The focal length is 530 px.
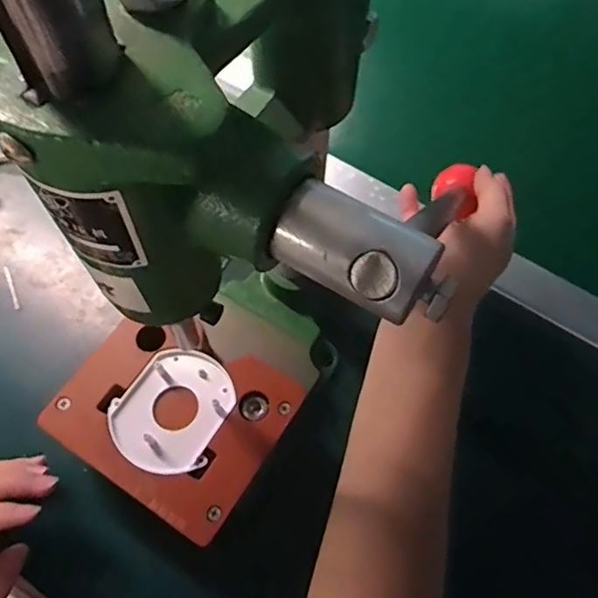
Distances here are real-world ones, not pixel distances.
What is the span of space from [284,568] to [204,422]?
93 millimetres

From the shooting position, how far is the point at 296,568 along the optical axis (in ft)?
0.975

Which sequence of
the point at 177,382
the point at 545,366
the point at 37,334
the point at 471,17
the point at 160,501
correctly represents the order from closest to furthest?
the point at 160,501, the point at 177,382, the point at 37,334, the point at 545,366, the point at 471,17

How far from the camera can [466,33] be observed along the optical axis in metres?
0.617

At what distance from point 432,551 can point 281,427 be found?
0.100 metres

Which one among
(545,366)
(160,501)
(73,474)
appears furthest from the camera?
(545,366)

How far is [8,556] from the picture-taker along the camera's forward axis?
0.302m

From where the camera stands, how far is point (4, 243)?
0.432 m

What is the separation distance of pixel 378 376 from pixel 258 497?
0.107 m

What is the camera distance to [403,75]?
63.4cm

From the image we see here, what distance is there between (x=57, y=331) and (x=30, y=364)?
0.097 feet

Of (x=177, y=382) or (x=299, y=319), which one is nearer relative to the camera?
(x=177, y=382)

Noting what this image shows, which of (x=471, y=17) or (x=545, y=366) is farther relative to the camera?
(x=471, y=17)

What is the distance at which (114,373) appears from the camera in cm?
31.3

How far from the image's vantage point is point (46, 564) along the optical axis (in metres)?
0.332

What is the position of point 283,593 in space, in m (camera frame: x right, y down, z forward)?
(-0.008, 0.163, 0.295)

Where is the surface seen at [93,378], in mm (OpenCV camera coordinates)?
(-120, 46, 312)

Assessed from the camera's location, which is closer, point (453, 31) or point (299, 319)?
point (299, 319)

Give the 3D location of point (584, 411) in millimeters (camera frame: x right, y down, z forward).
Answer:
(221, 87, 414)

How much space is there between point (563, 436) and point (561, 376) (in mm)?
55

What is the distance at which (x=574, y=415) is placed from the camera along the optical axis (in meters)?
0.417

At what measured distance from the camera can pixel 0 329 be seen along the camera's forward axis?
40.3 centimetres

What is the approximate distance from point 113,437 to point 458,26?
23.15 inches
